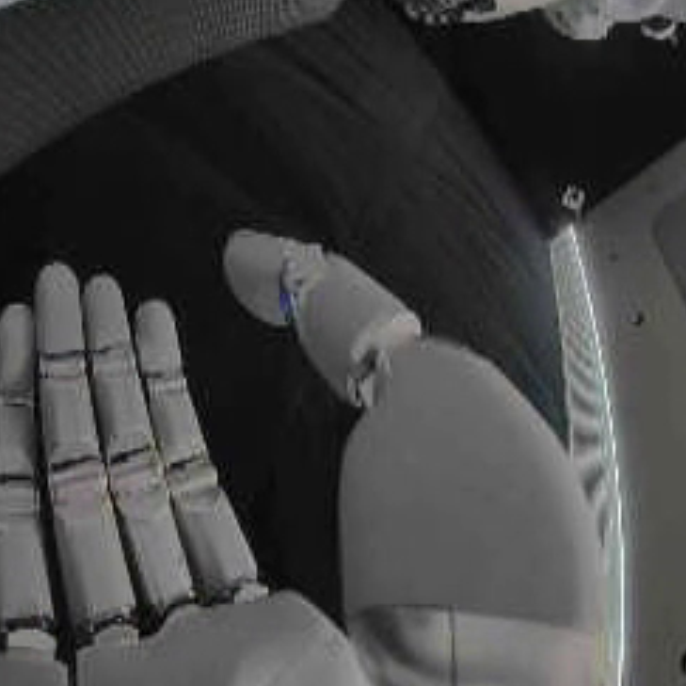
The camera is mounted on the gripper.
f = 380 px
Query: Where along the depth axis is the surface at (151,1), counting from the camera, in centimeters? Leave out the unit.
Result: 22
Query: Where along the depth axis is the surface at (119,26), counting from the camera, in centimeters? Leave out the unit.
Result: 21
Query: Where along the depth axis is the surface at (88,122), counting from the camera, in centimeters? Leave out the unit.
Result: 26
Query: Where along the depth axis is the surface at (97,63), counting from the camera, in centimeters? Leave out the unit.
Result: 22
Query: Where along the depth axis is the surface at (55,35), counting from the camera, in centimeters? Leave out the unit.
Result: 16
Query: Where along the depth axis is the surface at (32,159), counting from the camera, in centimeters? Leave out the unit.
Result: 21
